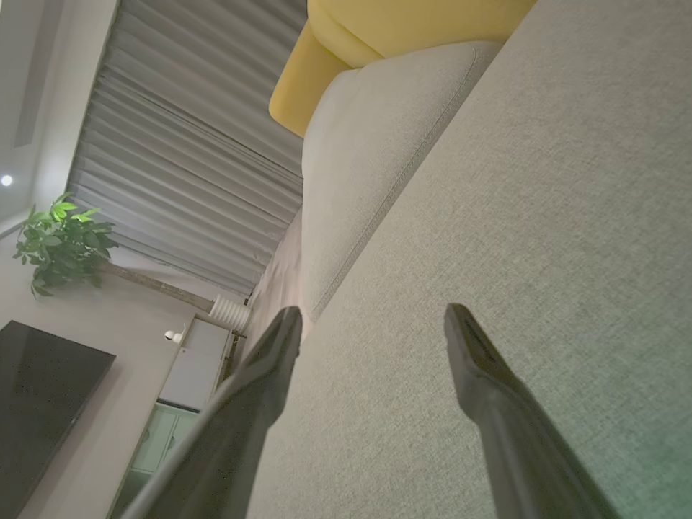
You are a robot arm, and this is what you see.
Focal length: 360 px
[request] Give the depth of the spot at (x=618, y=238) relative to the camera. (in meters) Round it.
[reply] 0.14
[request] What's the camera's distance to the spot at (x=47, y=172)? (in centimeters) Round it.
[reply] 340
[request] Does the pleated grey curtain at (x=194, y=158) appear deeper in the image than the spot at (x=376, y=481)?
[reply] Yes
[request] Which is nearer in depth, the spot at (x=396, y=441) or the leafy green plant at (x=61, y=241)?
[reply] spot at (x=396, y=441)
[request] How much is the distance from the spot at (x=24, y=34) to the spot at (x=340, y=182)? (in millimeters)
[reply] 3357
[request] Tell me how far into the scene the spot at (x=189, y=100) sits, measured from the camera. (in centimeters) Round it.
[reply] 341
